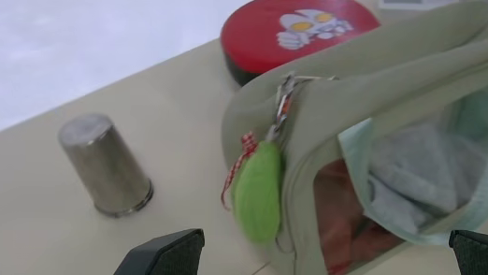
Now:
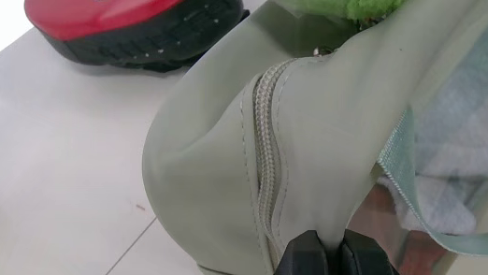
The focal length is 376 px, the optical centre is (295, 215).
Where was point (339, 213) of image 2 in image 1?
moved
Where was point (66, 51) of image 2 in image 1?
[239, 78]
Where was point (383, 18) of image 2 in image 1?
moved
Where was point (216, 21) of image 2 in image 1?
hidden
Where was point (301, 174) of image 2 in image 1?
moved
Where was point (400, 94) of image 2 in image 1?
moved
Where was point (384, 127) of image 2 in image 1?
moved
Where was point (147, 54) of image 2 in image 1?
hidden
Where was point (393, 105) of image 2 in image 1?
moved
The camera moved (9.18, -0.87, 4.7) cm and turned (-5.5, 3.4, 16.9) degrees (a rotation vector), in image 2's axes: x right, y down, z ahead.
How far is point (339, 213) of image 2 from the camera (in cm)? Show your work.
In image 1: it moved, so can't triangulate
Estimated depth ≈ 9.1 cm
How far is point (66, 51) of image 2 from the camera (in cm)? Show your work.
In image 1: (239, 78)
Lens distortion: small
With the camera's turn undone = (239, 78) rotated by (5.5, -3.4, -16.9) degrees = (169, 61)
Parallax in x = 169 - 66 = 103 px
Pixels from centre = 169 - 295 = -126 px
Depth = (focal length × move right - pixels from centre × move ahead) / parallax = (376 × 9.18 - (-126) × 4.7) / 103 = (3451.68 - (-592.2)) / 103 = 4043.88 / 103 = 39.3 cm
